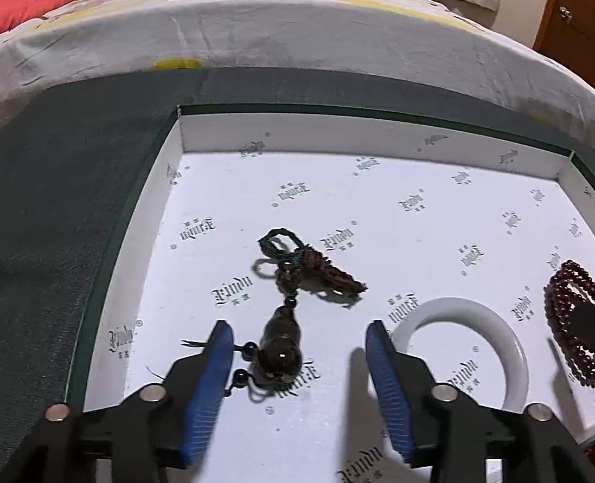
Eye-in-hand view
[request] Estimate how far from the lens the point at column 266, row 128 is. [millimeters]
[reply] That's 206mm.
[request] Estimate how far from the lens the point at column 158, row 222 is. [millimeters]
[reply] That's 164mm.
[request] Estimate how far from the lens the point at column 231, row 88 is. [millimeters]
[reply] That's 330mm.
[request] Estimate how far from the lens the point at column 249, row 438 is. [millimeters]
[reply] That's 104mm.
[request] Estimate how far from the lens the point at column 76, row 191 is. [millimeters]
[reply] That's 184mm.
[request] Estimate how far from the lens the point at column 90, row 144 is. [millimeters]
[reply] That's 222mm.
